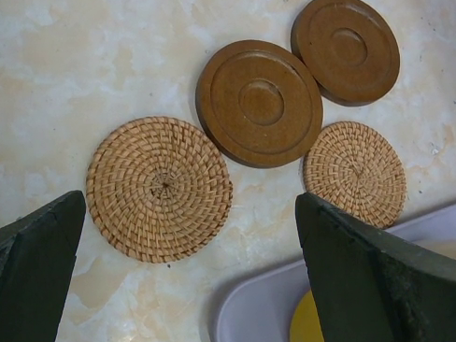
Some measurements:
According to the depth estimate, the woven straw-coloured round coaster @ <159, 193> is 27 centimetres from the camera.
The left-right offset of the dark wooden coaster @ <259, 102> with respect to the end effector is 6 centimetres to the right.
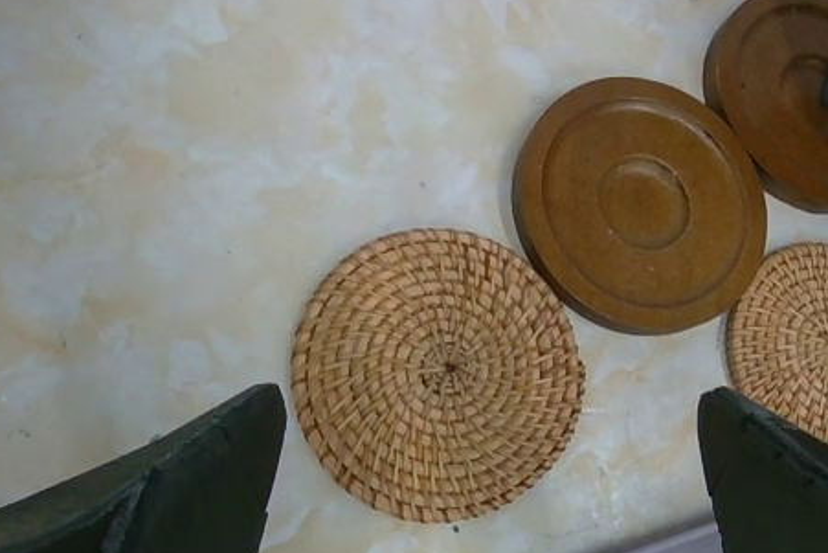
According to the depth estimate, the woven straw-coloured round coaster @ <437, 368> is 26 centimetres from the camera.
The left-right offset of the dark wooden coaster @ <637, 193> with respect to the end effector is 6 centimetres to the right.
